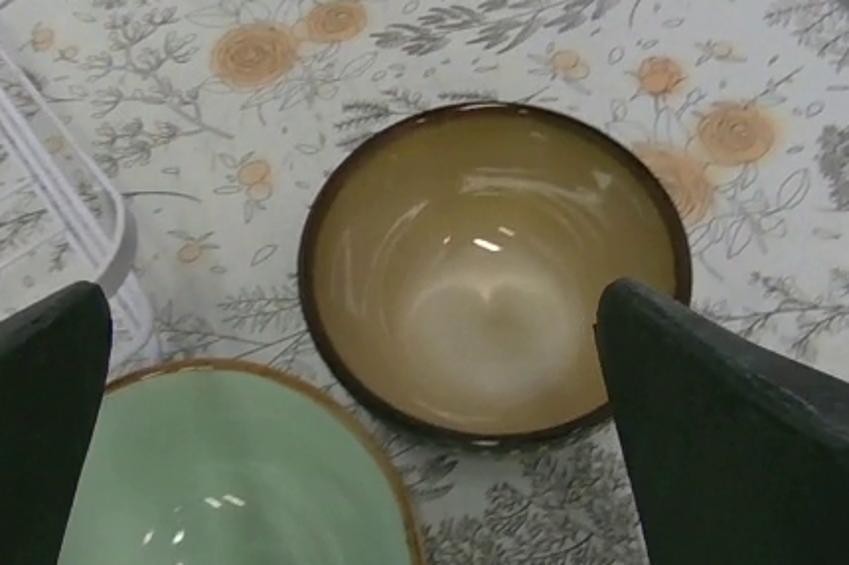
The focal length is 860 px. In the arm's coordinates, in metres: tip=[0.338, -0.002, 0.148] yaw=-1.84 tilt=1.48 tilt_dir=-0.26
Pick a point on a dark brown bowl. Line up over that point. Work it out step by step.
Dark brown bowl: at (490, 210)
Going straight down, the gripper lands at: (420, 511)
Offset right in the picture ≈ 0.029 m
Offset up in the picture ≈ 0.085 m
Picture right, in the arm's axes = (cos(yaw), sin(yaw)) = (cos(-1.84), sin(-1.84)) = (-0.266, -0.964)
Picture up, in the arm's axes = (-sin(yaw), cos(yaw)) = (0.964, -0.266)
Move = offset right × picture right + offset up × picture up = 0.029 × (-0.266, -0.964) + 0.085 × (0.964, -0.266) = (0.074, -0.051) m
Target = tip + move = (0.338, -0.002) + (0.074, -0.051) = (0.412, -0.053) m
Distance to move = √(0.074² + (-0.051)²) = 0.090 m
Already lined up (within 0.02 m)? 0.090 ≥ 0.02, so no
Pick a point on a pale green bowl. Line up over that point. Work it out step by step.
Pale green bowl: at (239, 556)
Going straight down, the gripper lands at: (420, 511)
Offset right in the picture ≈ -0.054 m
Offset up in the picture ≈ -0.015 m
Picture right, in the arm's axes = (cos(yaw), sin(yaw)) = (cos(-1.84), sin(-1.84)) = (-0.266, -0.964)
Picture up, in the arm's axes = (-sin(yaw), cos(yaw)) = (0.964, -0.266)
Move = offset right × picture right + offset up × picture up = -0.054 × (-0.266, -0.964) + (-0.015) × (0.964, -0.266) = (0.000, 0.056) m
Target = tip + move = (0.338, -0.002) + (0.000, 0.056) = (0.338, 0.054) m
Distance to move = √(0.000² + 0.056²) = 0.056 m
Already lined up (within 0.02 m)? 0.056 ≥ 0.02, so no
